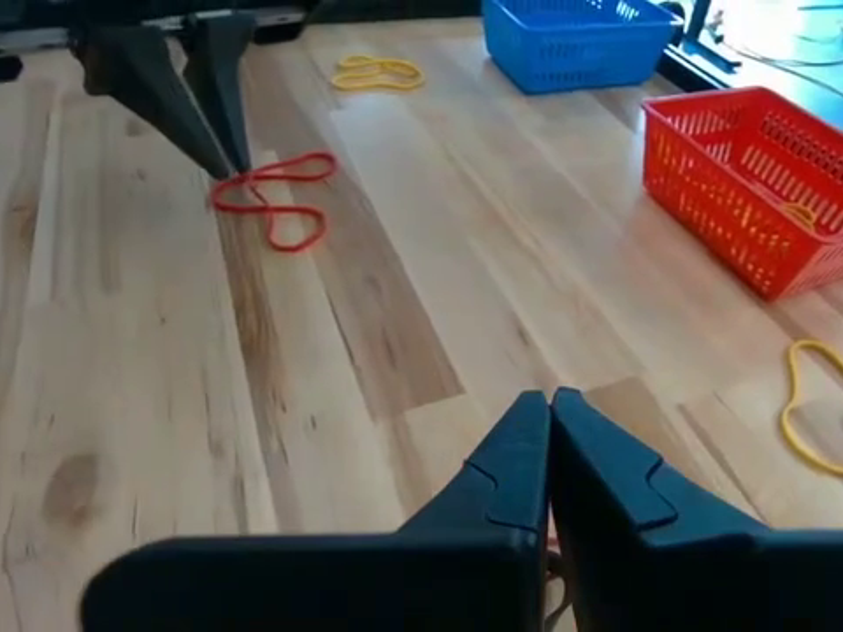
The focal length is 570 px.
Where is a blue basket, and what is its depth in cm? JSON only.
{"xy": [568, 44], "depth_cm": 45.6}
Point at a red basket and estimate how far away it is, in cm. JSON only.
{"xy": [747, 160], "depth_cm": 41.8}
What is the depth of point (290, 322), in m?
0.276
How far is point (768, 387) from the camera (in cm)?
28.1
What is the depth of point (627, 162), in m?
0.419
